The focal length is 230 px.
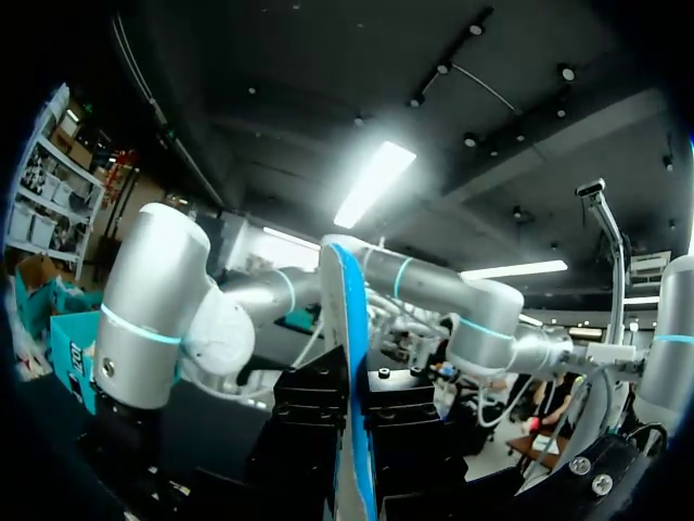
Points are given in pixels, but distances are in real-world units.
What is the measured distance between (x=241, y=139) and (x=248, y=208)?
176.3 centimetres

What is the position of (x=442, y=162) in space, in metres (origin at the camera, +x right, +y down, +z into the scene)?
(0.944, -1.099, 2.117)

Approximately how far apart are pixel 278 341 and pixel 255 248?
9.867 feet

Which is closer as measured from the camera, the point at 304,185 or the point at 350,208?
the point at 350,208

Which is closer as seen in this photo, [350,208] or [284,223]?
[350,208]

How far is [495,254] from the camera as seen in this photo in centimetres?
333.8

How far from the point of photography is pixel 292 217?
14.281 ft

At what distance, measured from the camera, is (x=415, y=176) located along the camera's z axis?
8.124 feet

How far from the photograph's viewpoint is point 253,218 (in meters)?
4.22

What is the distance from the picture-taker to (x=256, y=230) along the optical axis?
4357 millimetres

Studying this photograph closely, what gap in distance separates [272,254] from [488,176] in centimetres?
390.2

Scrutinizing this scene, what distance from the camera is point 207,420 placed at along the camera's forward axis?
0.44 m

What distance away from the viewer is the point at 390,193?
9.660 feet

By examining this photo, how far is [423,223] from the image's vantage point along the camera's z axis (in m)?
3.35

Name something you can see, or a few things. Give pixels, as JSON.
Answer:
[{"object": "insole", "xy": [352, 359]}]

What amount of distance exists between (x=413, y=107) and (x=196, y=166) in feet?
10.79

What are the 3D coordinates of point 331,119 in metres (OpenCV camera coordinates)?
(-0.231, -1.521, 2.029)

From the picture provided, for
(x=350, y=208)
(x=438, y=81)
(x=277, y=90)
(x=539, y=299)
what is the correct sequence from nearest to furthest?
(x=438, y=81)
(x=277, y=90)
(x=350, y=208)
(x=539, y=299)
